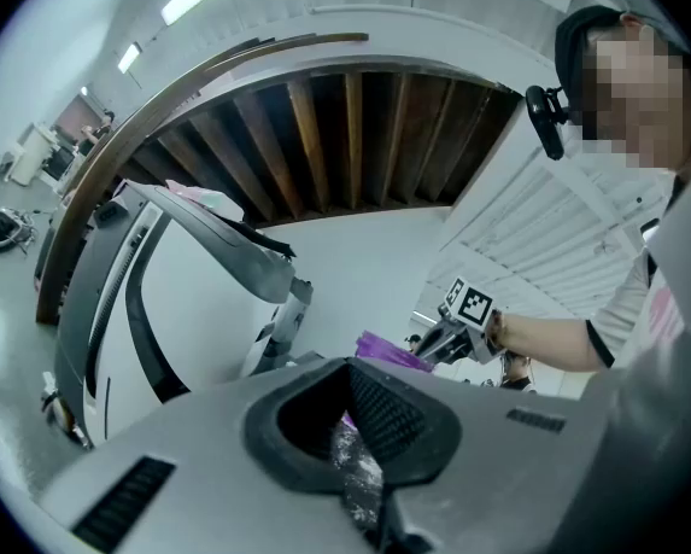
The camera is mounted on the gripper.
| further back: point (507, 264) or point (291, 255) | point (507, 264) |
| spatial distance point (399, 213) to point (433, 279) (meters) | 2.5 |
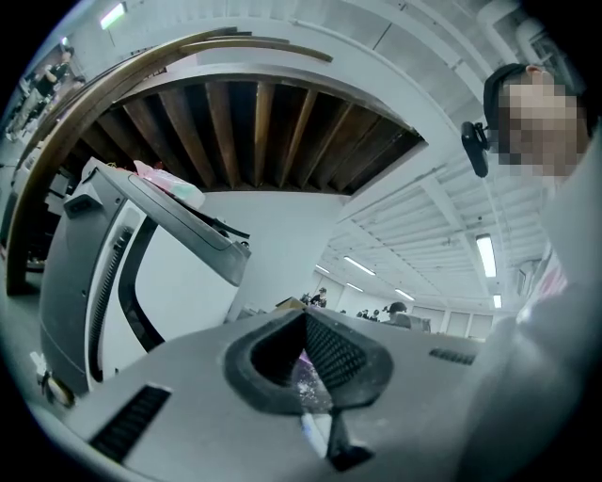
| further back: point (199, 232) or point (373, 150) | point (373, 150) |
| spatial distance point (373, 150) to point (273, 150) (meters) | 0.9 |
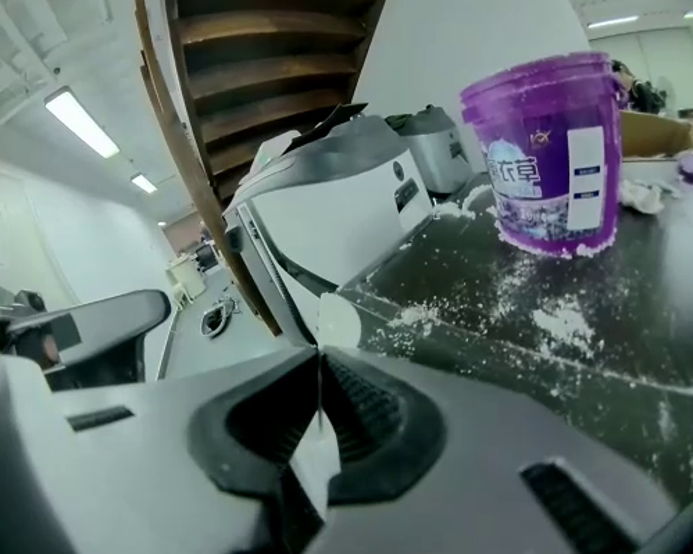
| further back: point (457, 346) or point (293, 310) | point (293, 310) |
| spatial distance point (457, 346) to point (254, 261) (meters) | 0.7 |
